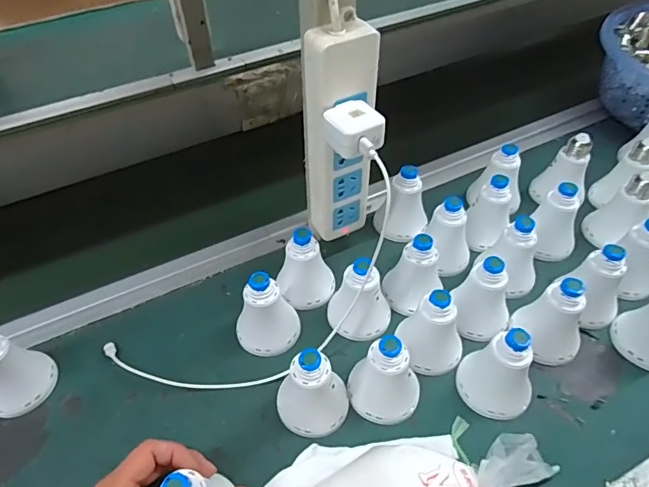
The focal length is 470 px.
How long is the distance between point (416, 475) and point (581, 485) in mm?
162

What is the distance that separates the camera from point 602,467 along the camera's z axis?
39.4 centimetres

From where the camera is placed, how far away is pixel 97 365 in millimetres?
457

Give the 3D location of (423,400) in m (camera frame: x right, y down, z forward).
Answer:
(0.092, 0.146, 0.436)

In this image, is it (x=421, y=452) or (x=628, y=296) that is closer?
(x=421, y=452)

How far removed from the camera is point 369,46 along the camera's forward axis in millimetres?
388

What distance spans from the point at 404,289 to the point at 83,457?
0.338 m

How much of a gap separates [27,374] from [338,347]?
0.983ft

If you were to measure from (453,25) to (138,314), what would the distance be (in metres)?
0.800

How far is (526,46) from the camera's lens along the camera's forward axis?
94.4cm

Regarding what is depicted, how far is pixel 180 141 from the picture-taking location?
69.3cm

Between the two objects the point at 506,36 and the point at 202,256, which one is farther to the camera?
the point at 506,36

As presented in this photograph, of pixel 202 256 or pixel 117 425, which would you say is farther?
pixel 202 256

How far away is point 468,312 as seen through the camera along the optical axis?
18.52 inches

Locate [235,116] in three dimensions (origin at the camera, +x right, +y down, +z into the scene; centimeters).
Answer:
(-13.8, -19.6, 71.6)

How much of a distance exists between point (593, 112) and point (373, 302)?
0.548m

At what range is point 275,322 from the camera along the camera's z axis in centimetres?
46.1

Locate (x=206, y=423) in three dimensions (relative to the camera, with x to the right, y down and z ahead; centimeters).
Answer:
(-10.9, 16.5, 42.1)

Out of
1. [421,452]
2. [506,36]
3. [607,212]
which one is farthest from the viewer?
[506,36]

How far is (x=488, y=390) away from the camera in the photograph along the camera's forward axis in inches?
16.32

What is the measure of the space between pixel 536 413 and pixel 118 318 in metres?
0.427

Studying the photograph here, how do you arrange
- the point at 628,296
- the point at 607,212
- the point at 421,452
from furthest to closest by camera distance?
the point at 607,212
the point at 628,296
the point at 421,452

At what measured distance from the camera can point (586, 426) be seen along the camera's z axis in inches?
16.47
